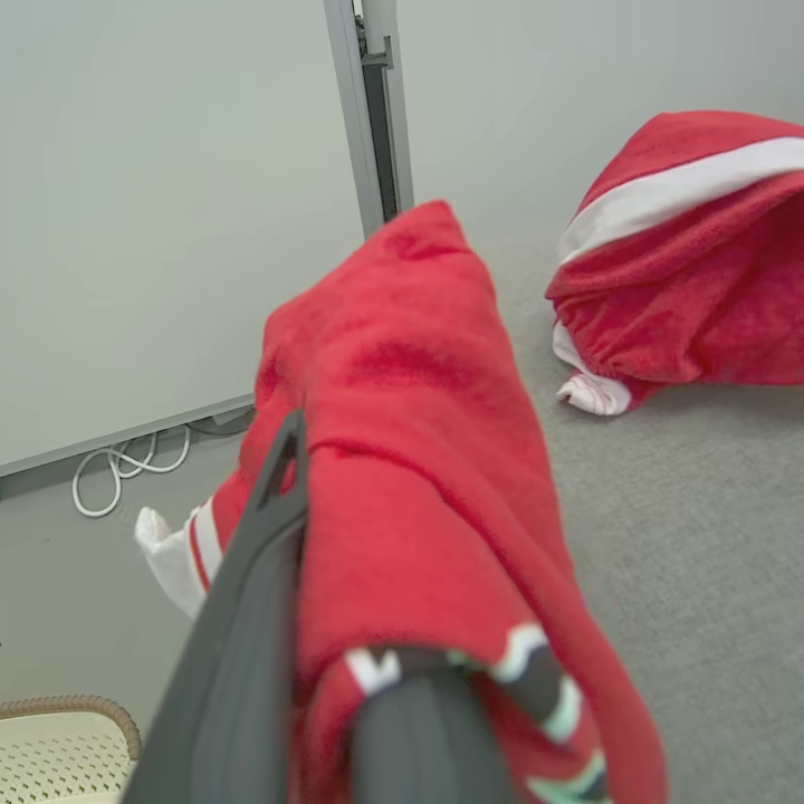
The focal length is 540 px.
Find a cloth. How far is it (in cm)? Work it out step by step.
Position in the image: (759, 271)
Edges: (751, 115), (775, 383)
Apparent size = √((775 - 751)² + (383 - 115)²) = 269 px
Actual size ≈ 11.6 cm
Depth = focal length · actual size / apparent size = 540 · 11.6 / 269 = 23.3 cm
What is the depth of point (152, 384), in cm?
81.7
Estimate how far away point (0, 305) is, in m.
0.705
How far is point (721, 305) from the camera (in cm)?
22.8
